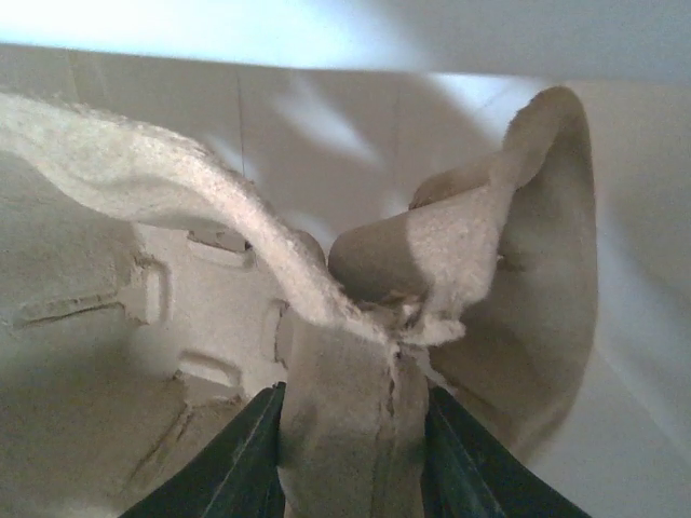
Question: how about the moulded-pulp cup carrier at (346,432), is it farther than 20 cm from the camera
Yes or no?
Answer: No.

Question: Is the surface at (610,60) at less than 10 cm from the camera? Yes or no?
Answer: No.

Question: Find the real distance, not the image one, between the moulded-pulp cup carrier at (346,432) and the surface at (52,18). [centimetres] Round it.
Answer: 23 cm.

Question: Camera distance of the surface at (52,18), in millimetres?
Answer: 197 mm.

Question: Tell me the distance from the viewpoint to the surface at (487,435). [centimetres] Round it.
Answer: 7 cm.

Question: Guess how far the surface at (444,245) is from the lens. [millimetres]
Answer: 80 mm.

